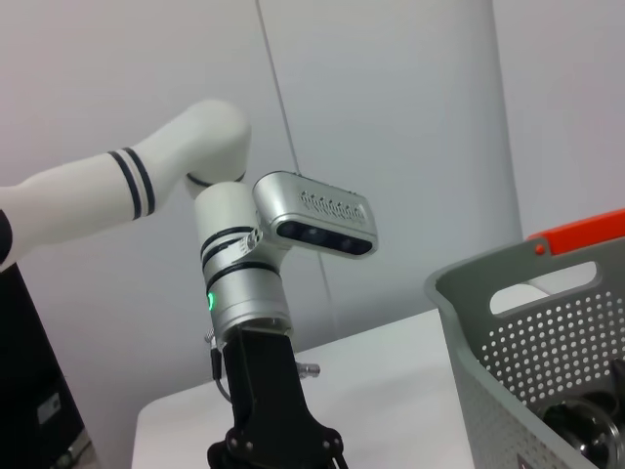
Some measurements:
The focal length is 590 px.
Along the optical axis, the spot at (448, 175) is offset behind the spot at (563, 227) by 13 inches.
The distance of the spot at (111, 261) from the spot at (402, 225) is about 17 inches.
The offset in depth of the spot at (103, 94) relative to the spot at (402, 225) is -5 inches.
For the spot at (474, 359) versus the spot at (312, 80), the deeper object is the spot at (312, 80).
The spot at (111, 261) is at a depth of 33 inches.
